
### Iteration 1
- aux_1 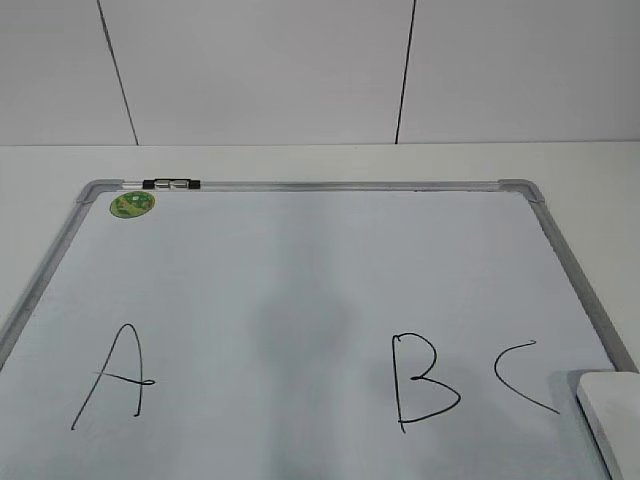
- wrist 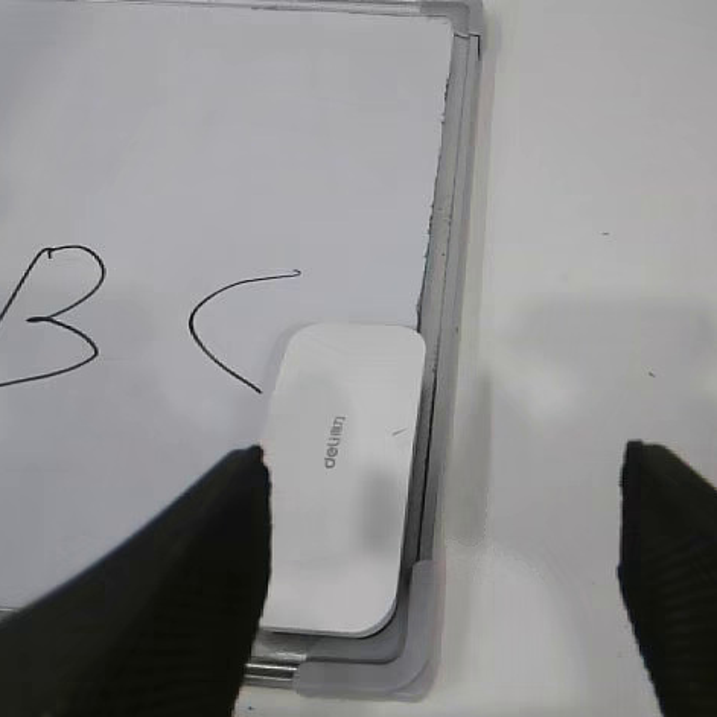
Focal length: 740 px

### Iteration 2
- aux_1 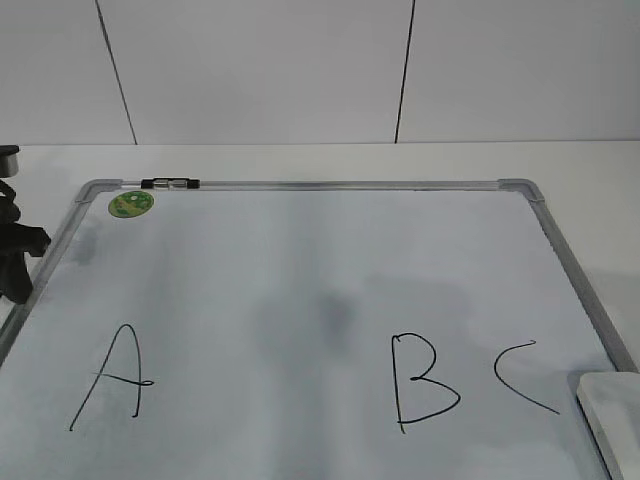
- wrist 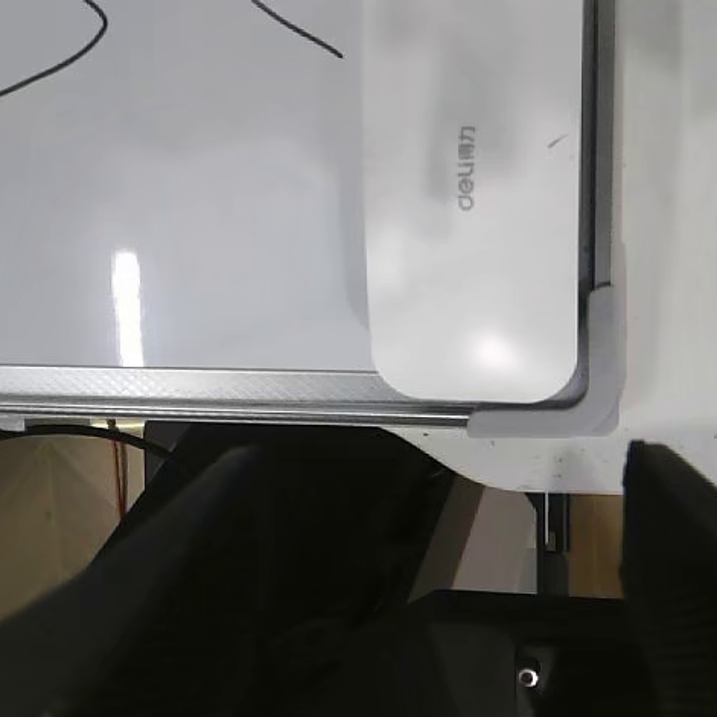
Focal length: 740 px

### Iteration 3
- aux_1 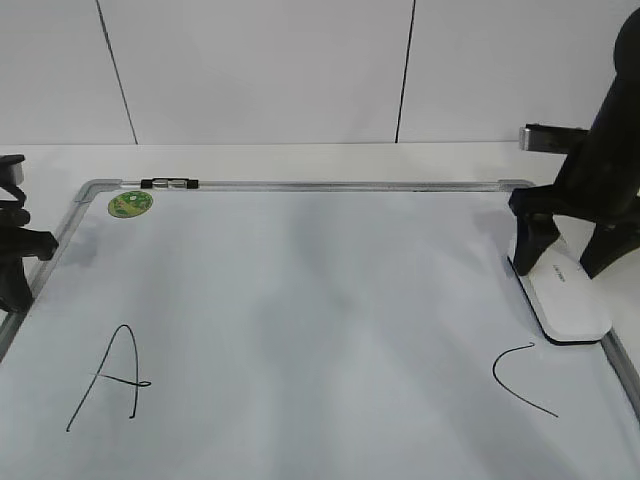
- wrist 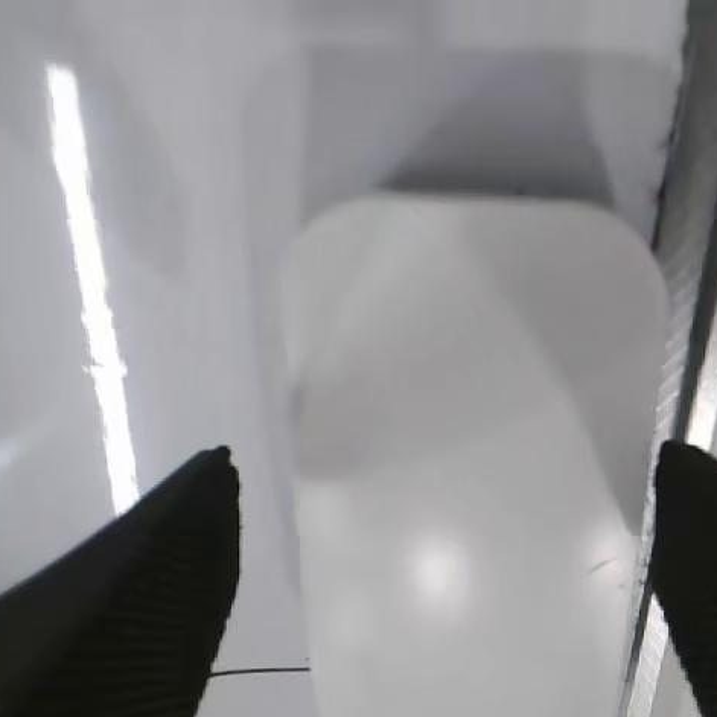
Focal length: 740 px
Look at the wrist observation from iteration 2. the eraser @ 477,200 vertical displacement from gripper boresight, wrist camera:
2.2 cm up
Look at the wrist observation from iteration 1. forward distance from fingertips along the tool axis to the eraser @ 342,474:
14.5 cm
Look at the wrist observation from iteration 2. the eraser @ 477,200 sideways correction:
1.2 cm right
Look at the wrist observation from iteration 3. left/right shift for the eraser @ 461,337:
0.3 cm right
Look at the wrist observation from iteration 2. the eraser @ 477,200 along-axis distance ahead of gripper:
10.6 cm
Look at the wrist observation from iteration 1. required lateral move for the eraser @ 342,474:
left
